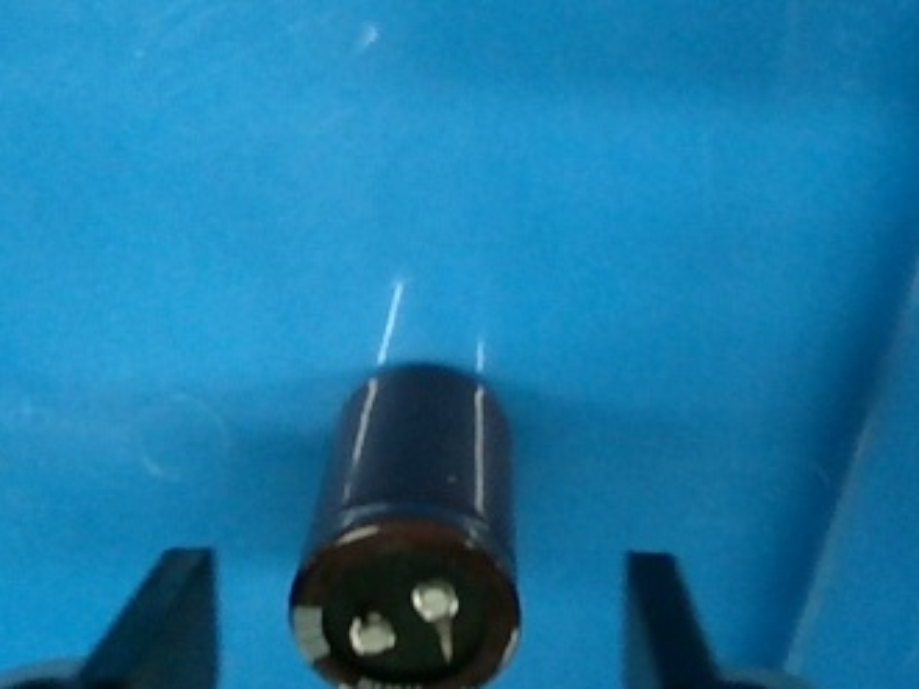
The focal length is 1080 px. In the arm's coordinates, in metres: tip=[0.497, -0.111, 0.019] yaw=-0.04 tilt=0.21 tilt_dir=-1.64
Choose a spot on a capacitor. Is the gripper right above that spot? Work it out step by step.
Capacitor: at (403, 595)
Going straight down, the gripper lands at: (425, 541)
Error right in the image ≈ 0.001 m
Error up in the image ≈ 0.024 m (measured parallel to the ground, though from here the point appears below the landing spot)
Image right, in the arm's axes = (cos(yaw), sin(yaw)) = (cos(-0.04), sin(-0.04)) = (0.999, -0.040)
Image up, in the arm's axes = (-sin(yaw), cos(yaw)) = (0.040, 0.999)
Move = error right · image right + error up · image up = 0.001 · (0.999, -0.040) + 0.024 · (0.040, 0.999) = (0.002, 0.024) m
Goal = tip + move = (0.497, -0.111) + (0.002, 0.024) = (0.499, -0.087) m
Distance to move = √(0.002² + 0.024²) = 0.024 m
Lined up (within 0.02 m)? 0.024 ≥ 0.02, so no
